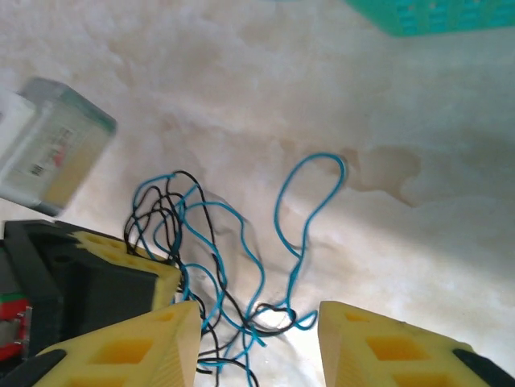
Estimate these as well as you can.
How far to the left or right of where the gripper is pointing is the teal basket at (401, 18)? Use cm.
right: 5.7
Along the gripper's pointing direction, would the teal basket lie beyond a 4 cm advance?
Yes
What vertical jog, in the gripper's own frame, puts the fingertips in line with the teal basket? Use cm.
up: 8.2
